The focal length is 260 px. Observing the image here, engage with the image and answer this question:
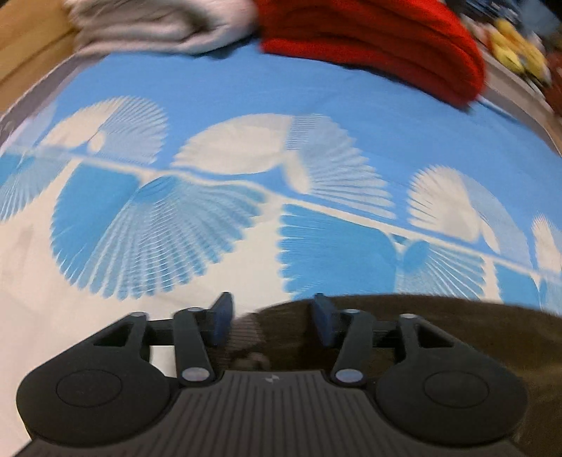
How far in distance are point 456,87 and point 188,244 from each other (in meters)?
0.677

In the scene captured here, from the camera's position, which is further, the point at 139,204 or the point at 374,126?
the point at 374,126

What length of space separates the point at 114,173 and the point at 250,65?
35.6 centimetres

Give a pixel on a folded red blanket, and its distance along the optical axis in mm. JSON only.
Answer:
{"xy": [369, 38], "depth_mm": 420}

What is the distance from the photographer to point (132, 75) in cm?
42.1

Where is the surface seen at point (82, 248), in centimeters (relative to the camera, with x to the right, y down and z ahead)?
(-20.7, 1.4, 22.6)

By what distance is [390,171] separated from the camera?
1.082 feet

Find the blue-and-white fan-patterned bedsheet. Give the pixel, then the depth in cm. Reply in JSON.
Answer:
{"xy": [218, 102], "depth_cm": 37.2}

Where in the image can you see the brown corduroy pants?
(489,331)

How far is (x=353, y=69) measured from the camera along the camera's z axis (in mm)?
497

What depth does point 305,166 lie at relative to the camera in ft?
1.028

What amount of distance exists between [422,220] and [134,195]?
350mm

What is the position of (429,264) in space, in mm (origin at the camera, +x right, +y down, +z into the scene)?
(177, 33, 262)

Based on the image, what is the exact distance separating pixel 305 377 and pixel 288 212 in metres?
0.224

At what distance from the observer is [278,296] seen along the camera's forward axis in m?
0.230

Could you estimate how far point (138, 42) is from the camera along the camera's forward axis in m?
0.460

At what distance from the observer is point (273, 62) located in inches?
18.45

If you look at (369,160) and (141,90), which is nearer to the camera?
(369,160)

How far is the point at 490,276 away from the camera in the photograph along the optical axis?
26.1 centimetres

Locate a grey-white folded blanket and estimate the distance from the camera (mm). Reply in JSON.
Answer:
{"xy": [158, 25], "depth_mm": 418}

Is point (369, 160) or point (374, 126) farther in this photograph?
point (374, 126)
